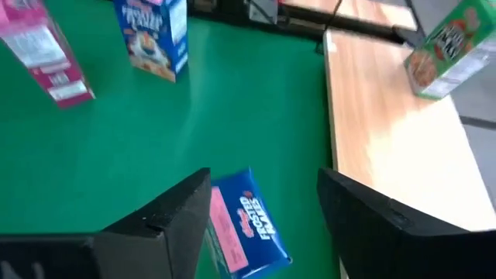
Which image half, left or right, should the arm drop a lid in so it is on the other side from the green carton at pixel 453,54?
Left
Which vertical line of a 3x3 composition grid lies closer to the pink carton at pixel 33,38: right or left?
Left
A puck slides from the square-edged box at pixel 152,19 horizontally toward the right border of the image. Will it go over the image's central vertical line?
Yes
If the photo were rotated 360 degrees, which side would the square-edged box at pixel 152,19 end up on, right or left?
Left
